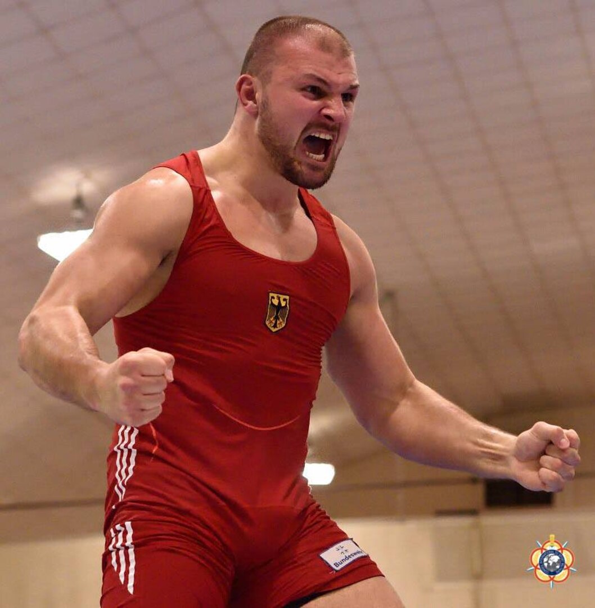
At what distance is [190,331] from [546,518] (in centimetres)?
475

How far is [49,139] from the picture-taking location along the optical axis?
9680 mm

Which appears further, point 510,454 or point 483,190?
point 483,190

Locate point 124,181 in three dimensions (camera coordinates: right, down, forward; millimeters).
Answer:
(-1584, -1121, 10641)

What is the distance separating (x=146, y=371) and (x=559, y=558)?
524cm

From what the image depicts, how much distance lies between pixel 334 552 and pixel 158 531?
1.40 ft

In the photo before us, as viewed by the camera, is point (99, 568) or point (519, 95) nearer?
point (99, 568)

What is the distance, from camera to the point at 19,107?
916cm

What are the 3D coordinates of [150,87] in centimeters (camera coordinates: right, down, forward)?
(-115, -169, 905)

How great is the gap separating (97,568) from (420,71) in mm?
4614

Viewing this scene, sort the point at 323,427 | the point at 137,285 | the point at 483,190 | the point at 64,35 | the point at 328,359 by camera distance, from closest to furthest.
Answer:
the point at 137,285
the point at 328,359
the point at 64,35
the point at 483,190
the point at 323,427

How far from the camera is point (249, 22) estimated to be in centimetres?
828

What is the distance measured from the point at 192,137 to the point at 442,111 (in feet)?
7.00

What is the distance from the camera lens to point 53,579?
7000mm

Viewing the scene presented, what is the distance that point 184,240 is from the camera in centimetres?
244

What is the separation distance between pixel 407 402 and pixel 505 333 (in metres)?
13.6

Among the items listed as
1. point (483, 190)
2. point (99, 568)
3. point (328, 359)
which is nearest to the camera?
point (328, 359)

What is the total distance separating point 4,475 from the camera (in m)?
16.7

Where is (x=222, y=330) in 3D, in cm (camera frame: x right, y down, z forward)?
(-16, 6, 246)

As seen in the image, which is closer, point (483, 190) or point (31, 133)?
point (31, 133)

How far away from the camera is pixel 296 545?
2.51 m

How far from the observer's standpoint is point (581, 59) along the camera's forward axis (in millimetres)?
9055

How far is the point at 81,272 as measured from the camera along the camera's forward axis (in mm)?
2307
